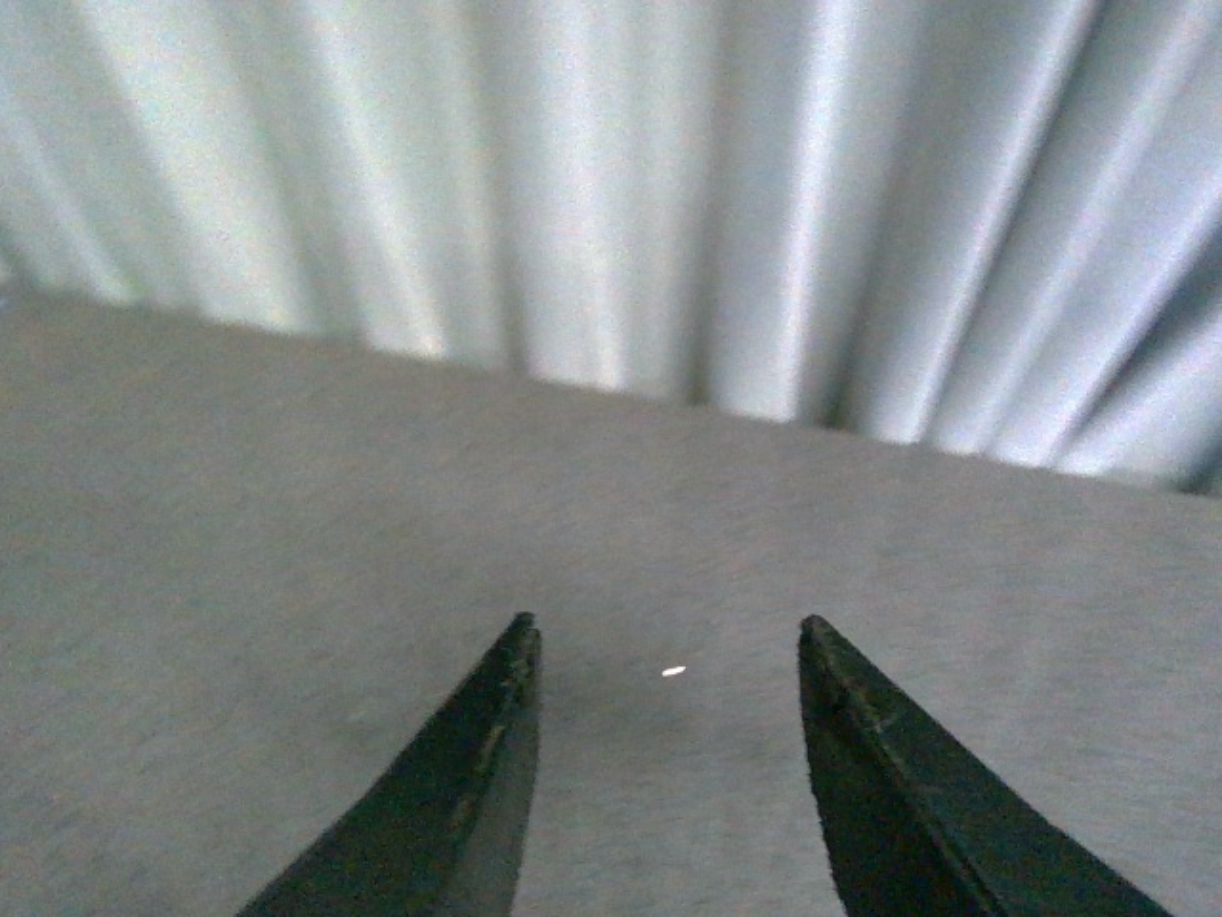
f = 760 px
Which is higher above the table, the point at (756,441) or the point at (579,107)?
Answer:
point at (579,107)
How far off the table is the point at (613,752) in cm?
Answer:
0.0
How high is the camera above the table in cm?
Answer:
32.5
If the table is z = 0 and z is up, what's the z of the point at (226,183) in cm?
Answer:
15.8
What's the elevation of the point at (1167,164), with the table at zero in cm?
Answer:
21.3
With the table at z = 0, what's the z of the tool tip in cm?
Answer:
24.4
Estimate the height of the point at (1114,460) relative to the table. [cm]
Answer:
2.6
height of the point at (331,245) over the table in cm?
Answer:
12.1
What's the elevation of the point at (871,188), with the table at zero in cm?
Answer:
18.6
